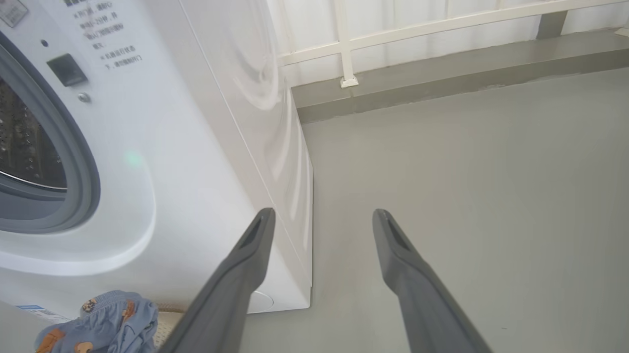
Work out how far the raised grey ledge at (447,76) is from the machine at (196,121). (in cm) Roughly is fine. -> 87cm.
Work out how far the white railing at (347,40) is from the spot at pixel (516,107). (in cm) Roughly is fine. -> 55cm.
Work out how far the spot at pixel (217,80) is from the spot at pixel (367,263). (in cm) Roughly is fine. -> 41cm.
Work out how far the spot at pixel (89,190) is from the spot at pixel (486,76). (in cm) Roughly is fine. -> 102cm.
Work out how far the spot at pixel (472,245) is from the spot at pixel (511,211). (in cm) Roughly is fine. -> 12cm.
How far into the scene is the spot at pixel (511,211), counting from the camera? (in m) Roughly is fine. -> 0.47m.
